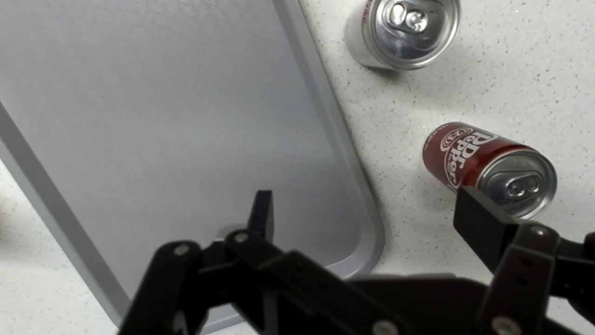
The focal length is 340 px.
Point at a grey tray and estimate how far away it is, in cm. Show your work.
Pixel: (172, 114)
Endpoints: (12, 172), (337, 105)
Apparent size = √((337 − 12)² + (172 − 105)²) = 332 px
Actual size ≈ 30.7 cm
Depth = focal length × actual size ÷ apparent size = 340 × 30.7 ÷ 332 = 31.4 cm
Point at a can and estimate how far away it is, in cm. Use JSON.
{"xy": [476, 158], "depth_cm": 23.8}
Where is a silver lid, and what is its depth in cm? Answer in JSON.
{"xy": [517, 182], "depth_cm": 22.6}
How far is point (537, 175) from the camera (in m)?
0.23
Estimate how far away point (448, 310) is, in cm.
8.2
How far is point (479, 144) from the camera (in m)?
0.25
